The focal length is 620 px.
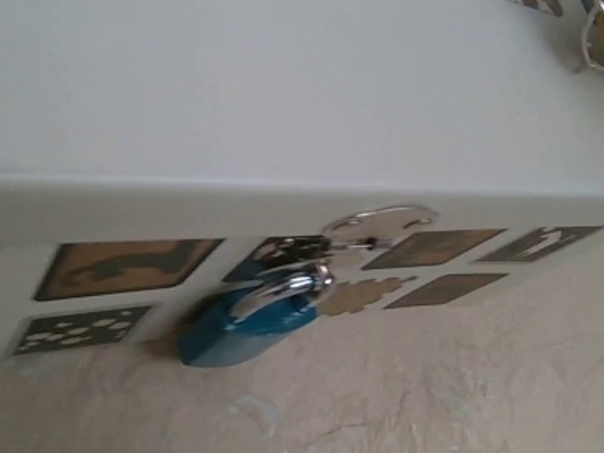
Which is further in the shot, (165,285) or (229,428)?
(229,428)

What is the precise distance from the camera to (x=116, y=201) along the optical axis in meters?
0.074

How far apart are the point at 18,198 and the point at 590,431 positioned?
22.3 cm

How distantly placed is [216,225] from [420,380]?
0.408 feet

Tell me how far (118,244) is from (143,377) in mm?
65

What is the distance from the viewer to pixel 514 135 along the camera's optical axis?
124 mm

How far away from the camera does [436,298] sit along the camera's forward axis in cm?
20.0

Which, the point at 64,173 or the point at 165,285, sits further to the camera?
the point at 165,285

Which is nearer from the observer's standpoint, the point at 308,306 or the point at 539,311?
the point at 308,306

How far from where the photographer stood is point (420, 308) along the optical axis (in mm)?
209

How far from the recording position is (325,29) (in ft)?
0.345

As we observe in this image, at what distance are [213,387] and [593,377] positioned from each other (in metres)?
0.161

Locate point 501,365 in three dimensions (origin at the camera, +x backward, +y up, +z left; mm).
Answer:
(-218, -48, -69)

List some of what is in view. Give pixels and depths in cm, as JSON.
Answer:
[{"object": "desk", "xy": [373, 437], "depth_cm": 17.4}, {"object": "padlock", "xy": [238, 330], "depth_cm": 13.0}, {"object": "box", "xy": [137, 40], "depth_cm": 8.4}]

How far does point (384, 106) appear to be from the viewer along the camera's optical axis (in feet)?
0.351

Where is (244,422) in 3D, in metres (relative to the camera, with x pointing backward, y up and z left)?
(-0.155, -0.050, 0.015)

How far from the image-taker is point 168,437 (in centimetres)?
14.2

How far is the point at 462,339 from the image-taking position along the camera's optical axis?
0.698 feet
